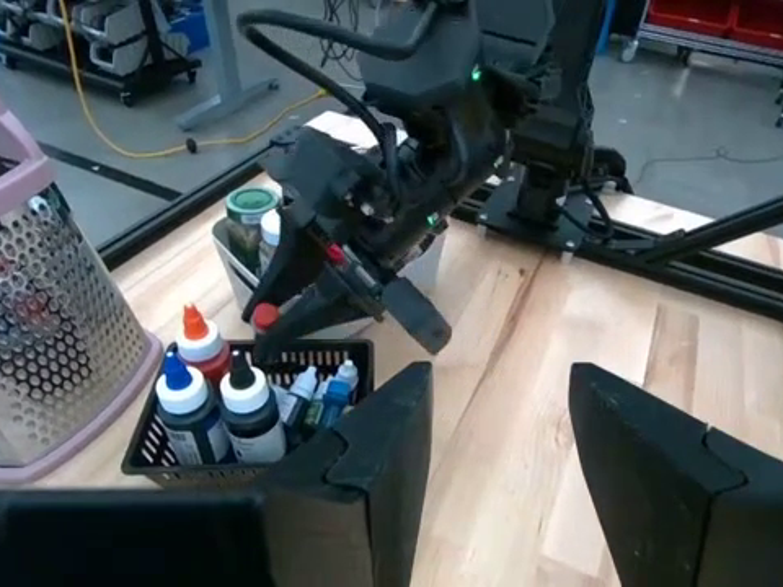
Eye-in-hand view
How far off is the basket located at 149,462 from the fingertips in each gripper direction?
left: 0.213 m, down: 0.164 m and forward: 0.190 m
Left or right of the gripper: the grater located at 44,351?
left
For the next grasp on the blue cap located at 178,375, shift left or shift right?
left
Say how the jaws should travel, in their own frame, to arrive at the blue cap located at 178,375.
left: 0.178 m, down: 0.097 m and forward: 0.185 m
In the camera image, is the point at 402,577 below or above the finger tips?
below
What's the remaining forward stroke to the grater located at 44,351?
0.226 m
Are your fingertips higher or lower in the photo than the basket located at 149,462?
higher
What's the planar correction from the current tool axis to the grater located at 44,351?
left: 0.292 m and down: 0.101 m
